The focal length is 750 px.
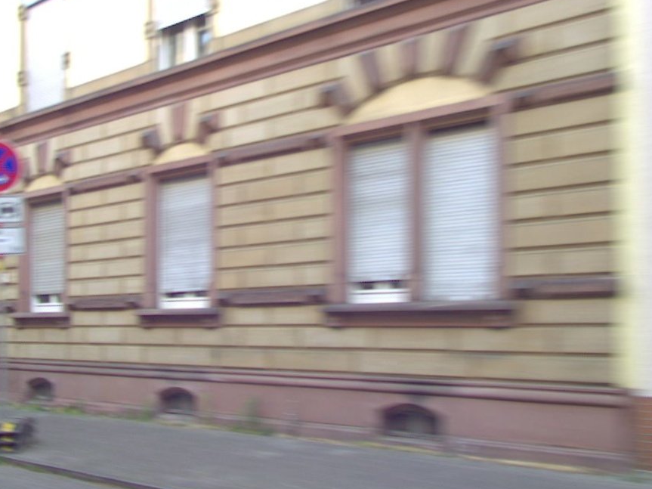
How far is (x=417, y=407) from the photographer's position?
8.56 metres

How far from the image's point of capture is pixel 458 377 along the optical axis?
327 inches

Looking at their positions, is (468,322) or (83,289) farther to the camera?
(83,289)

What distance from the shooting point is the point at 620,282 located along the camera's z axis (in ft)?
24.6

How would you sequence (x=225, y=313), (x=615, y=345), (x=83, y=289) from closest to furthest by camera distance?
(x=615, y=345), (x=225, y=313), (x=83, y=289)

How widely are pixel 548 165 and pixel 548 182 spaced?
170 millimetres

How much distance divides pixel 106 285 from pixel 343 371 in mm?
4513

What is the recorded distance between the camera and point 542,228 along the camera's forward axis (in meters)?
8.00

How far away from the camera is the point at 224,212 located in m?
10.3

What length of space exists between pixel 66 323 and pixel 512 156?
24.9ft

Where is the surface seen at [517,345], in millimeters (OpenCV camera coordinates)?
(1929, 1009, 7989)

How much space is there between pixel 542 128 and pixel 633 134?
85cm

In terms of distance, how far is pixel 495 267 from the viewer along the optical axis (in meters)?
8.42

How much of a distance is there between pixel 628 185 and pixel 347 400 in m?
3.69

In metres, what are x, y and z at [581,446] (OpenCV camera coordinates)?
(2.44, 1.91, 7.55)

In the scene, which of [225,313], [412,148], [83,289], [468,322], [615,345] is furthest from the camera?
[83,289]

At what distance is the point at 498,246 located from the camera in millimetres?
8261

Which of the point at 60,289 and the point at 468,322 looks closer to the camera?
the point at 468,322

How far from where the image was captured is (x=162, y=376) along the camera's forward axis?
1070 centimetres

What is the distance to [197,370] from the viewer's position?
1035 cm

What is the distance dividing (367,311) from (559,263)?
2178 mm

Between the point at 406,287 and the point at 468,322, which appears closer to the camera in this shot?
the point at 468,322

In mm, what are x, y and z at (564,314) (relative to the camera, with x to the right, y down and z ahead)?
(2306, 683, 7754)
